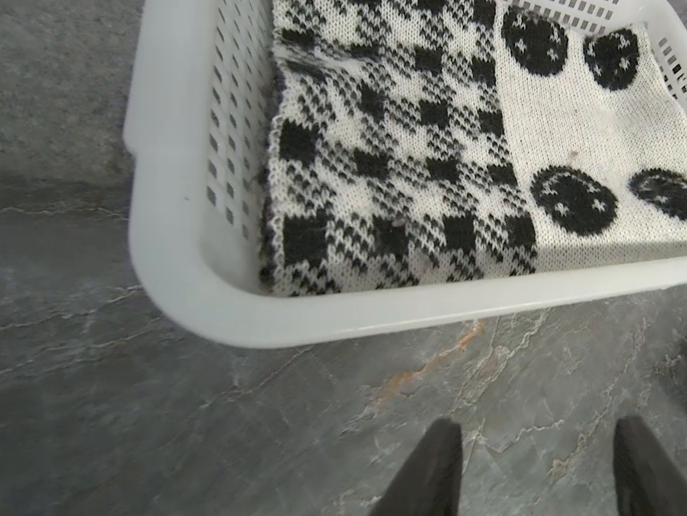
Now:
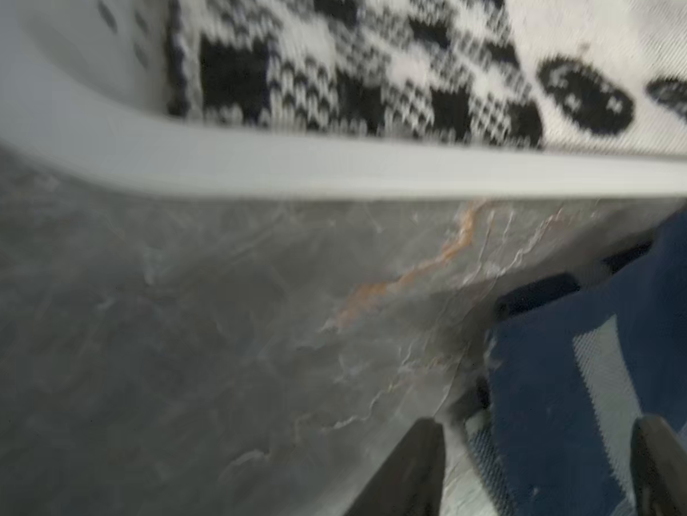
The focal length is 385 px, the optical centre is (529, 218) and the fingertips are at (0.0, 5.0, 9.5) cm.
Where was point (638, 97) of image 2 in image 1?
[621, 193]
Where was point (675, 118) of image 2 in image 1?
[654, 209]
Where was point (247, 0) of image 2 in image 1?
[313, 180]
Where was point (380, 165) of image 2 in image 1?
[401, 306]
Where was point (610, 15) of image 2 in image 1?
[596, 122]
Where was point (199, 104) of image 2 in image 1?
[282, 264]
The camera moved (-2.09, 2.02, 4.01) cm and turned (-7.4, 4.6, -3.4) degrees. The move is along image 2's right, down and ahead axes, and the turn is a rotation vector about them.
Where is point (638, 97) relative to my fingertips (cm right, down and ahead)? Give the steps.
Match in image 1: (621, 193)
Lens distortion: small, but non-square pixels can throw off triangulation
Depth by eye ≈ 23.4 cm
Right of the camera ≈ 6.6 cm
Down from the camera ≈ -6.9 cm
From the fingertips = (right, down, depth) - fingertips = (6.6, -6.9, 23.4) - (0.0, 5.0, 9.5) = (6.6, -11.9, 13.9) cm
Between the fingers? no
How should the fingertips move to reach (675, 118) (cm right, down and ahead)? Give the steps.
Match in image 1: (654, 209)
Lens distortion: small
Corrected for the turn = (654, 209) rotated by (7.4, -4.6, 3.4) degrees = (623, 166)
Shift in x = 623 - 675 = -52 px
Pixels from centre = 623 - 529 = 94 px
Depth = (focal length * move right - pixels from centre * move ahead) / shift = (385 * (-2.09) - 94 * 4.01) / (-52) = (-804.65 - 376.94) / (-52) = -1181.59 / (-52) = 22.7 cm
Right of the camera ≈ 8.6 cm
Down from the camera ≈ -5.6 cm
From the fingertips = (right, down, depth) - fingertips = (8.6, -5.6, 22.7) - (0.0, 5.0, 9.5) = (8.6, -10.6, 13.2) cm
Between the fingers? no
